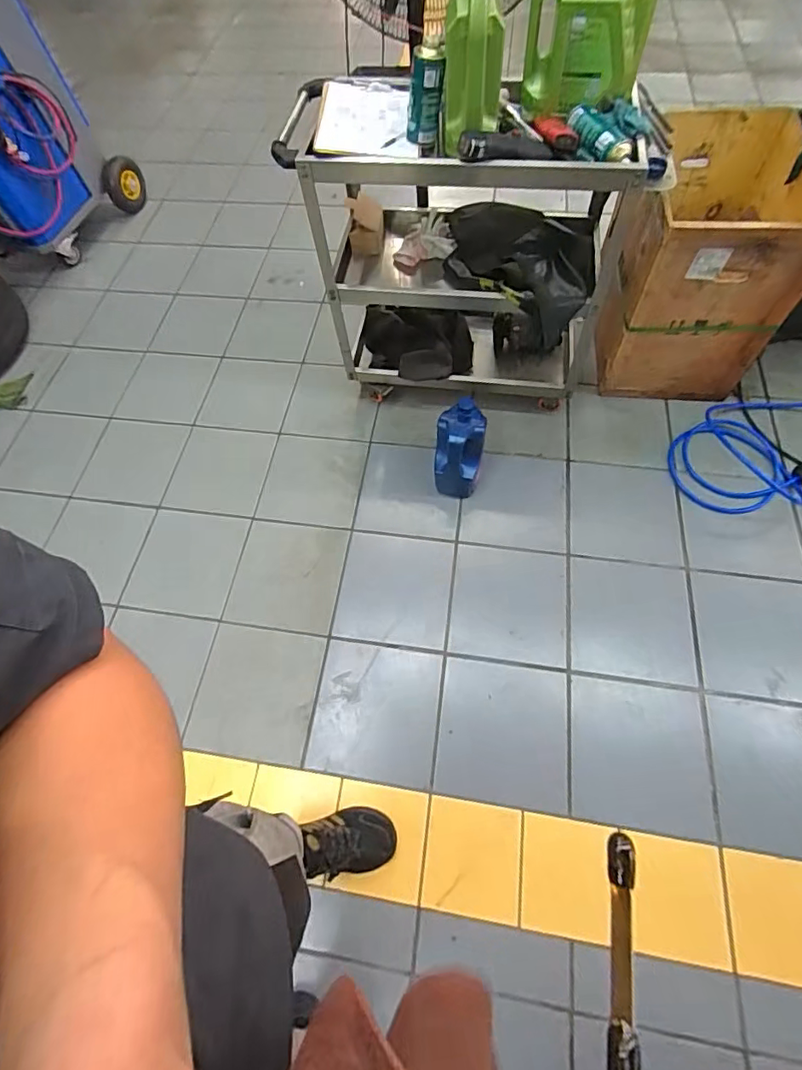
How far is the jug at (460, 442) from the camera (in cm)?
151.5
